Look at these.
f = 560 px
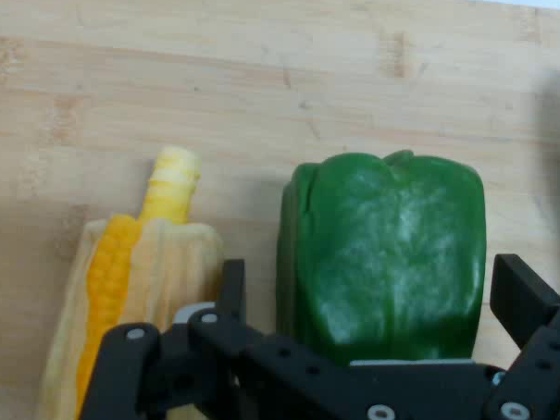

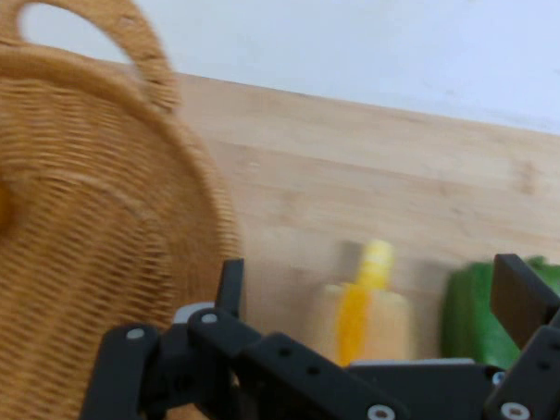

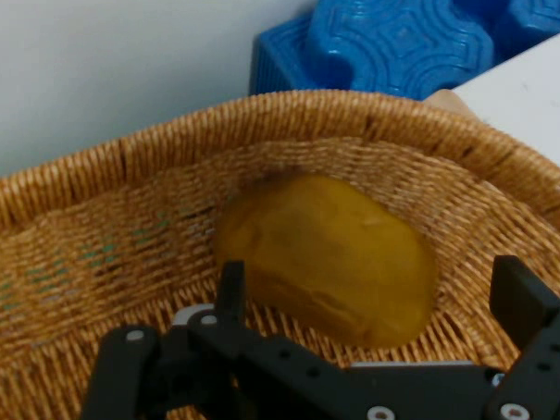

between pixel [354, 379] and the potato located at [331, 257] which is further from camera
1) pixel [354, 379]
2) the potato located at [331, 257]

2

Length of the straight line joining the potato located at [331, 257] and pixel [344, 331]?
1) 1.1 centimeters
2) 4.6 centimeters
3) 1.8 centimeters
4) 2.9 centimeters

4

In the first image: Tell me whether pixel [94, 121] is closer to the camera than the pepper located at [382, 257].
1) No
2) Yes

1

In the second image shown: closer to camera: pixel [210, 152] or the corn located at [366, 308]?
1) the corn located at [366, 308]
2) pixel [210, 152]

1

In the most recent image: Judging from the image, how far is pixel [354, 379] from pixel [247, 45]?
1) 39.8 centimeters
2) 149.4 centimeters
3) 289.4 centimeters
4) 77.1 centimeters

1

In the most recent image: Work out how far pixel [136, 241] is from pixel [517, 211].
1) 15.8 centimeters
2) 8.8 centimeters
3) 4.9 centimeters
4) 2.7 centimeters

1

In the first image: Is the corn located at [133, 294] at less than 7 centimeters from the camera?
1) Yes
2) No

2

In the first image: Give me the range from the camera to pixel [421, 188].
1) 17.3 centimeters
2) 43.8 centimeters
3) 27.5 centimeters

1

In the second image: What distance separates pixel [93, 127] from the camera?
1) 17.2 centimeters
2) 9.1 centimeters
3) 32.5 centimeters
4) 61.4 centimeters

3

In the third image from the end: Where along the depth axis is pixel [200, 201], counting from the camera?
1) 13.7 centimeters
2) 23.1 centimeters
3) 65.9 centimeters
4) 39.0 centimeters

2

